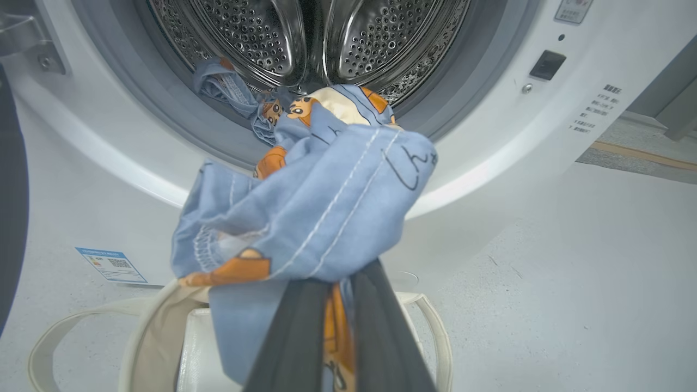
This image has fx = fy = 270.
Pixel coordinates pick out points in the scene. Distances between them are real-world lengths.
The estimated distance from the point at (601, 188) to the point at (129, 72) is 1477 mm.
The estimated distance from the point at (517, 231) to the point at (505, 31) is 746 mm.
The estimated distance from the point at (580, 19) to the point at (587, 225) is 958 mm.
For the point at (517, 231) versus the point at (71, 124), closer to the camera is the point at (71, 124).
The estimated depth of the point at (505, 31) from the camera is 205 mm.
